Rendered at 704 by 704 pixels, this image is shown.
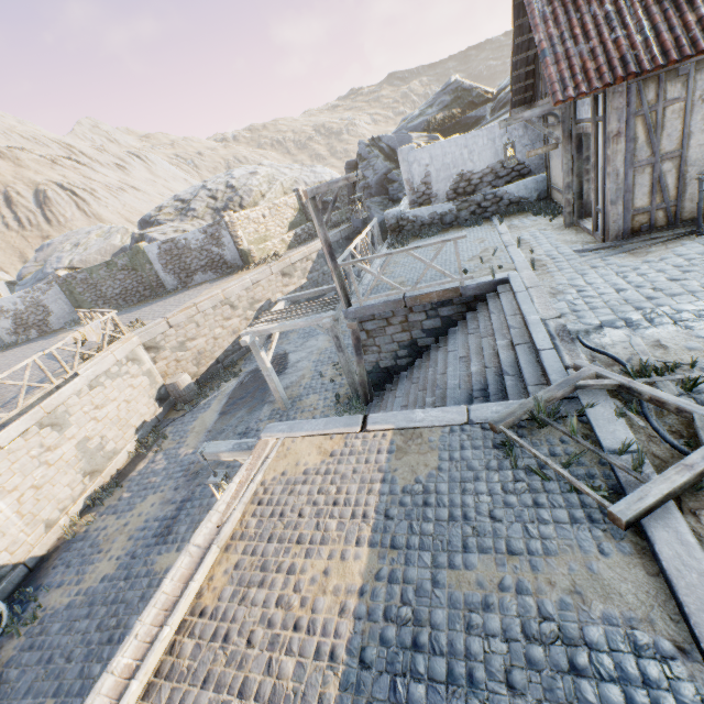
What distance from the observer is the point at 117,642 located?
675 centimetres

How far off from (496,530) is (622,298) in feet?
15.2

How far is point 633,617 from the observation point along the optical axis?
2.31m

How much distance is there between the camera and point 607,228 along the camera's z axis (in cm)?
747

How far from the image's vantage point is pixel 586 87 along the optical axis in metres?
6.34

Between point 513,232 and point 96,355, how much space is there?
14.7m

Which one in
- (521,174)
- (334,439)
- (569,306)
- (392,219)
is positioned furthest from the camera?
(392,219)

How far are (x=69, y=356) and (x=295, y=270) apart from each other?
36.9 feet

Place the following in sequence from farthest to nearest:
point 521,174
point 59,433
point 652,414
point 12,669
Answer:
point 521,174
point 59,433
point 12,669
point 652,414

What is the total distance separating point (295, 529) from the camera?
374 centimetres

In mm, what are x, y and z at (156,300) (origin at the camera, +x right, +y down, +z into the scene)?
(-11709, -3067, 21109)

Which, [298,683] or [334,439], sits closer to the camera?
[298,683]

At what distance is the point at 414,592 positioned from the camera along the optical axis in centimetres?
285

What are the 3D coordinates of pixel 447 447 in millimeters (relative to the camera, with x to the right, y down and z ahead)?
(1103, 1103, 4082)

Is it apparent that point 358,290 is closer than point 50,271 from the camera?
Yes

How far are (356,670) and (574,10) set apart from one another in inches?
424

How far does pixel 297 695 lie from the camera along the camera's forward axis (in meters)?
2.50

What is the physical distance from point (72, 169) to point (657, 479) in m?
74.0

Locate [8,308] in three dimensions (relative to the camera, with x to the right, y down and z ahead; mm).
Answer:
(-22537, -2849, 23078)

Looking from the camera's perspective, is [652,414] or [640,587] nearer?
[640,587]

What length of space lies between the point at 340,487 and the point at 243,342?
7.54 metres

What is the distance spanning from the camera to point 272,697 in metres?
2.53

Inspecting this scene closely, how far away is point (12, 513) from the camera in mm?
9141
